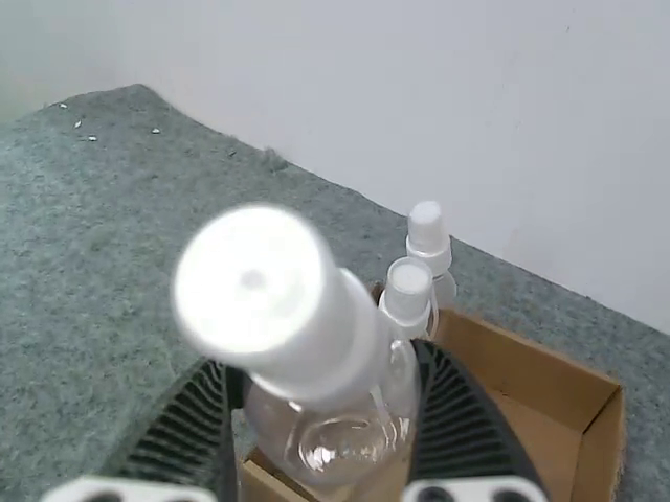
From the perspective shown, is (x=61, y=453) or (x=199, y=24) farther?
(x=199, y=24)

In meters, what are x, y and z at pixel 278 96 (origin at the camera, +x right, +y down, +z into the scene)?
(-0.076, -0.180, 0.548)

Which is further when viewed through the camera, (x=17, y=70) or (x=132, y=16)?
(x=17, y=70)

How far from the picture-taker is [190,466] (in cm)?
8.4

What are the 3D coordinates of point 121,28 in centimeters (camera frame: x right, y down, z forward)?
(-30.4, -30.5, 64.6)

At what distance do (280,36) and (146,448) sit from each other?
49.7 cm

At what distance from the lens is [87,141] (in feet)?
1.85

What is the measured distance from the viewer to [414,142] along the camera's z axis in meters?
0.48

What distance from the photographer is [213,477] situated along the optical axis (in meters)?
0.08

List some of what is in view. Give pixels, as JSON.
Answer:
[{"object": "held bottle", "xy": [298, 339]}]

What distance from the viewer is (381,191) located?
0.53 m

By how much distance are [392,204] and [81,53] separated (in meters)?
0.56

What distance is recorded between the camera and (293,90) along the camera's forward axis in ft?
1.75

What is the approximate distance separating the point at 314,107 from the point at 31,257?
314mm

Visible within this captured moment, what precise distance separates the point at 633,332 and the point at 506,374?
16.5cm

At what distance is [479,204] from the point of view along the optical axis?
0.48 metres

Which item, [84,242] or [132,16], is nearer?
[84,242]

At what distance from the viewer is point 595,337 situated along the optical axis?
414mm
